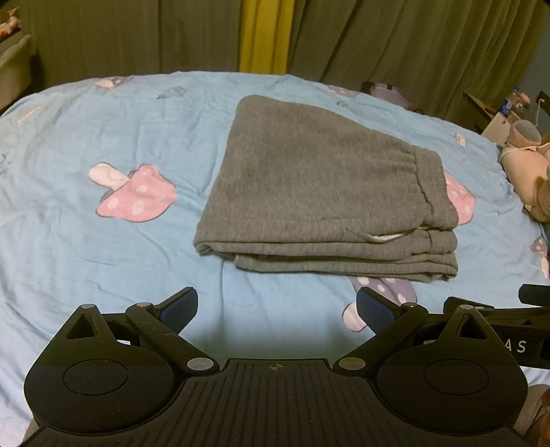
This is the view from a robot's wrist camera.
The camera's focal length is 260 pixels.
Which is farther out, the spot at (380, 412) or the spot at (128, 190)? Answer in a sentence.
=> Comparing the spot at (380, 412) with the spot at (128, 190), the object at greater depth is the spot at (128, 190).
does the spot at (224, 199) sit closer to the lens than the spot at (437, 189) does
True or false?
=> True
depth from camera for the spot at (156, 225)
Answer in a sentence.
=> The depth at the spot at (156, 225) is 27.5cm.
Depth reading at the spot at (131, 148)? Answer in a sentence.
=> Looking through the camera, the spot at (131, 148) is about 33.6cm away.
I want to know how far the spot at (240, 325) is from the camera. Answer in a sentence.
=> The distance from the camera to the spot at (240, 325) is 23.2cm.
